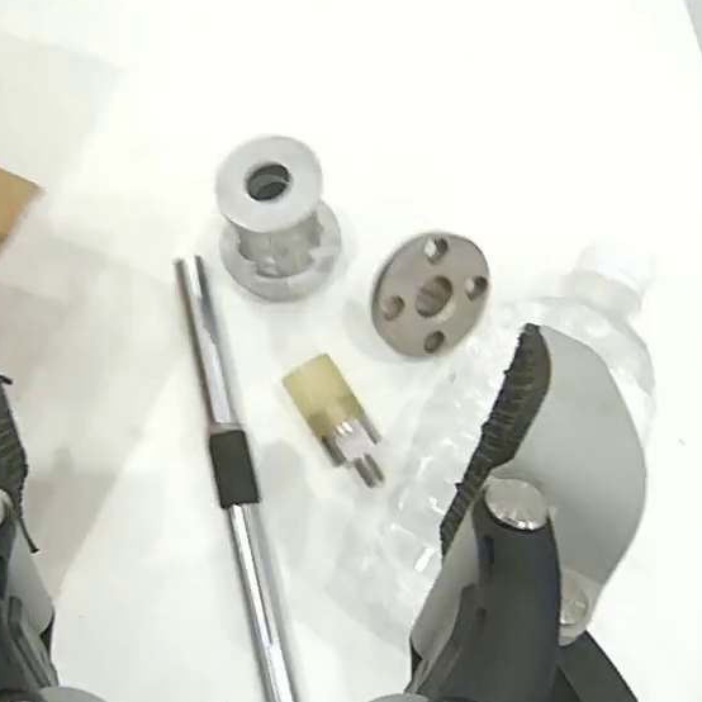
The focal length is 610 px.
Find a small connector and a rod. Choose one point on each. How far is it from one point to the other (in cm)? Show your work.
Small connector: pixel (321, 393), depth ≈ 26.3 cm
Rod: pixel (235, 466), depth ≈ 26.6 cm
Gap in the image plane ≈ 4.9 cm
Depth gap = 26.6 - 26.3 = 0.3 cm
Total distance = √(gap in the image plane² + depth gap²) = √(4.9² + 0.3²) = 4.9 cm
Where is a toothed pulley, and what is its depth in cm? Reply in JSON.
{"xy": [278, 221], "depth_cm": 24.7}
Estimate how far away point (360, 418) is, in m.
0.259
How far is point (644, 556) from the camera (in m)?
0.243
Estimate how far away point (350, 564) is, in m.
0.262
